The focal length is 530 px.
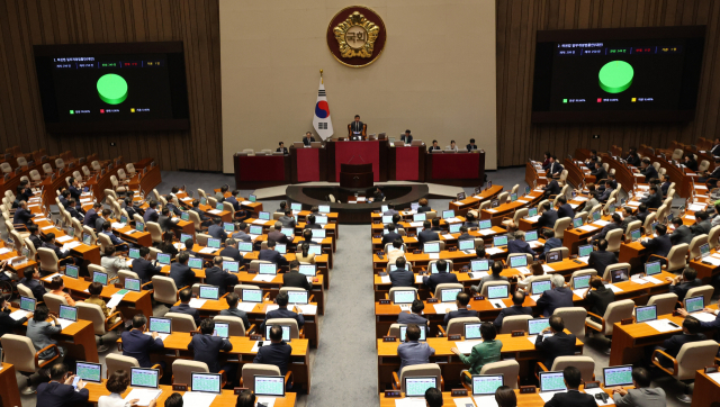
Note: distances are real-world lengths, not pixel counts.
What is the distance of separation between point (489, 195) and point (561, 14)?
8.69m

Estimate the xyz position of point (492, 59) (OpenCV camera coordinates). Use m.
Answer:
(4.81, -5.26, 19.20)

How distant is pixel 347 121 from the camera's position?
20.0 m

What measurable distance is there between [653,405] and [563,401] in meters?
0.91

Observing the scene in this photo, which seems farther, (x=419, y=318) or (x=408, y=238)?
(x=408, y=238)

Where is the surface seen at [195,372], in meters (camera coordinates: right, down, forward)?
(-1.81, 1.85, 5.79)

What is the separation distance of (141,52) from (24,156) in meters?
5.75

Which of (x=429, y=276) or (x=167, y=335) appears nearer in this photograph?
(x=167, y=335)

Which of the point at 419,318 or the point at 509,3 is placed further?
the point at 509,3

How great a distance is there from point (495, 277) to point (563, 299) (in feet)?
3.66

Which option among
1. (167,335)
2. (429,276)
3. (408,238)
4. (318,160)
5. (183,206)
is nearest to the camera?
(167,335)

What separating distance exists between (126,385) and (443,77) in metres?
16.4

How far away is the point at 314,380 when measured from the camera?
737cm

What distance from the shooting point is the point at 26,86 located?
20.6 metres

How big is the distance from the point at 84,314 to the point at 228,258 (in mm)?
2572

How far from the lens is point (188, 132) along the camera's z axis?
2106cm

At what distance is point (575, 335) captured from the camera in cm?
668

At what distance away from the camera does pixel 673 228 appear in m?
10.6

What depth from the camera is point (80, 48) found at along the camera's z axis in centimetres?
1980

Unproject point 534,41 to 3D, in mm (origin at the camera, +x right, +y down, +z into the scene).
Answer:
(6428, -5973, 19406)

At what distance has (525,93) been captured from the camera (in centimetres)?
2002

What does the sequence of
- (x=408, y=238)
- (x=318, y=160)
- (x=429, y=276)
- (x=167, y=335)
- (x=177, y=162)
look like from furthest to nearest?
(x=177, y=162) > (x=318, y=160) > (x=408, y=238) > (x=429, y=276) > (x=167, y=335)

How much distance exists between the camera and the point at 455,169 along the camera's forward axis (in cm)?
1823
